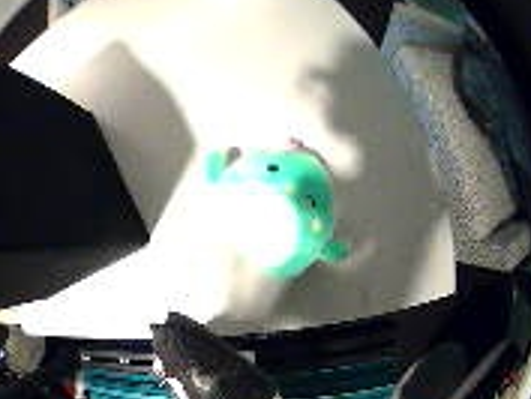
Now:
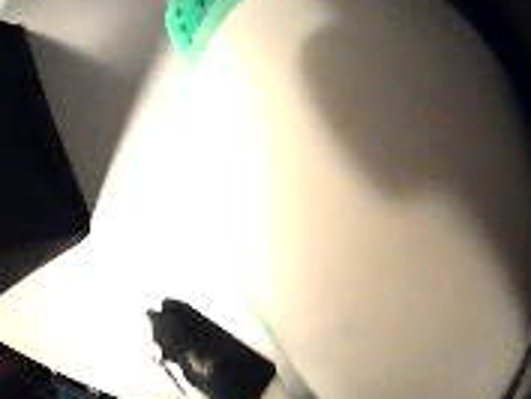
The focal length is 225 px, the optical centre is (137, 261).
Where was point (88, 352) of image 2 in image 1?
[138, 314]
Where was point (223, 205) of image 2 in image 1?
[210, 230]
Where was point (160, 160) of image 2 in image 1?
[185, 212]
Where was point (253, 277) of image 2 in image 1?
[223, 255]
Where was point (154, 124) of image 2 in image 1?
[183, 198]
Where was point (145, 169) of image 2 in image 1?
[178, 216]
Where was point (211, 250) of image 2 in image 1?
[206, 247]
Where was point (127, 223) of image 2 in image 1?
[169, 238]
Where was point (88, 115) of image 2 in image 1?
[148, 188]
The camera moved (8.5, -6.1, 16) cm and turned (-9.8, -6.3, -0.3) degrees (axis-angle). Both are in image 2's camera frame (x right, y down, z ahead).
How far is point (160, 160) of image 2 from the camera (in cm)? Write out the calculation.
In image 1: (185, 212)
Lens distortion: too large to triangulate
Depth by eye ≈ 11.4 cm
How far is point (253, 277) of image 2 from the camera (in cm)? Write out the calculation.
In image 1: (223, 255)
Lens distortion: too large to triangulate
Depth by eye ≈ 9.9 cm
